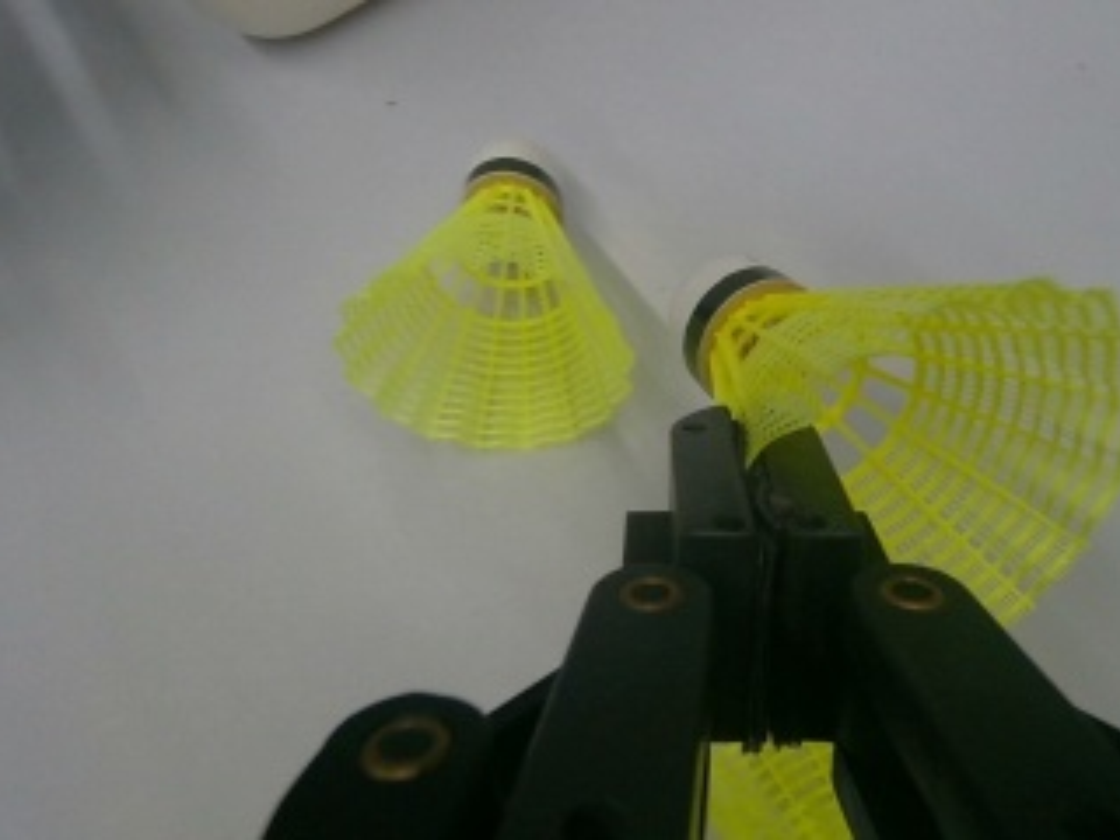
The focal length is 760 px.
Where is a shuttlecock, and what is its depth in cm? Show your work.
Location: (481, 344)
Opposite edges: (419, 246), (607, 419)
Size in the image = √((607 - 419)² + (419 - 246)²) = 255 px
True size ≈ 7.1 cm
Distance from the camera = focal length × true size / size in the image = 760 × 7.1 / 255 = 21.2 cm
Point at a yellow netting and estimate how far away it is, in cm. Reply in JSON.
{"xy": [992, 411], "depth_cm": 16.1}
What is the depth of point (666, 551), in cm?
8.8
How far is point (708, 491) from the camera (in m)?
0.087
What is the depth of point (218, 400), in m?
0.214
